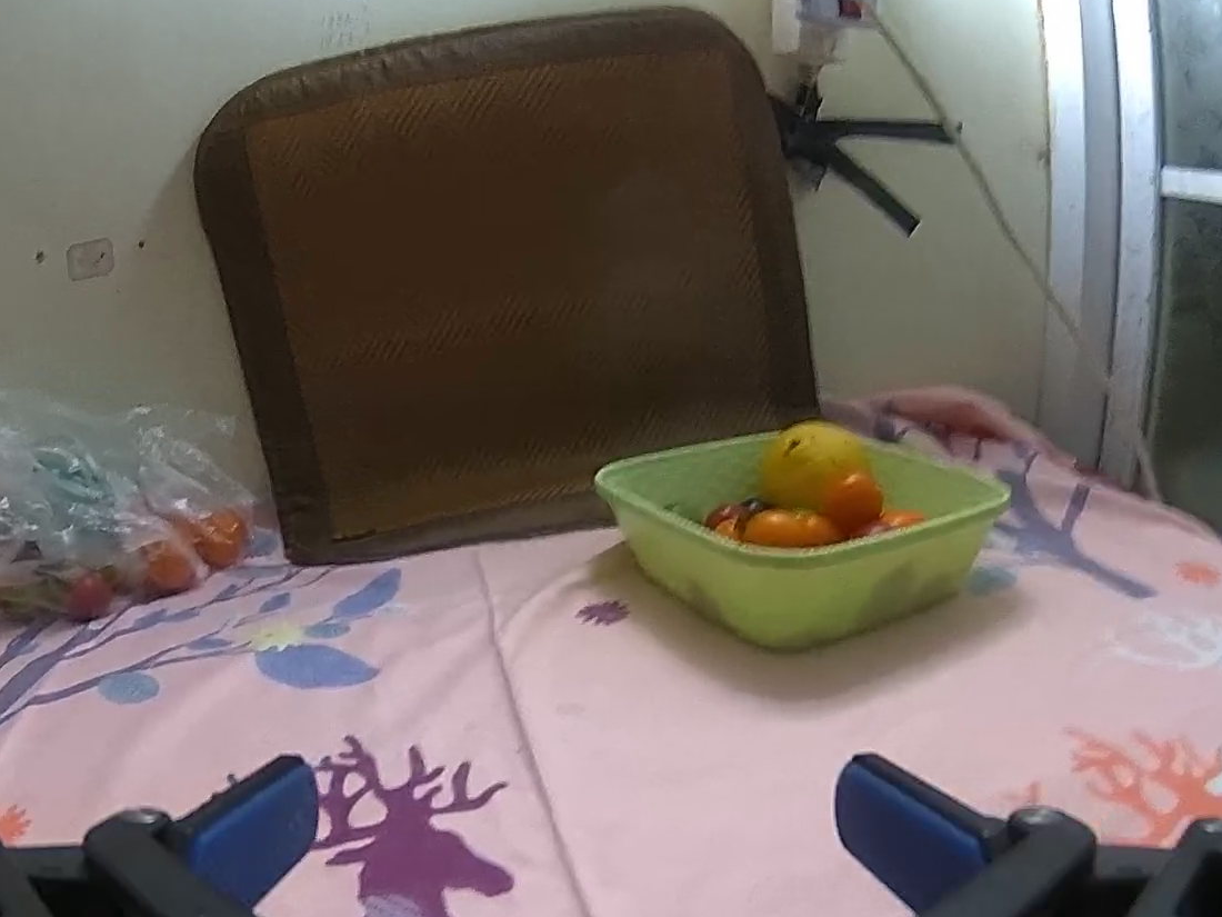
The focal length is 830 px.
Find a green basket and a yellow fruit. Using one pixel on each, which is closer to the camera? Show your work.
Green basket: at (774, 596), depth ≈ 33.5 cm
Yellow fruit: at (811, 456), depth ≈ 44.1 cm
Compare the depths: 33.5 < 44.1
Answer: green basket
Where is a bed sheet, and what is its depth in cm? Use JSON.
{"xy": [570, 787], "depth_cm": 28.1}
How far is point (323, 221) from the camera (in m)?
0.471
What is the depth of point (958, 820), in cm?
10.1
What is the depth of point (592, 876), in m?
0.241
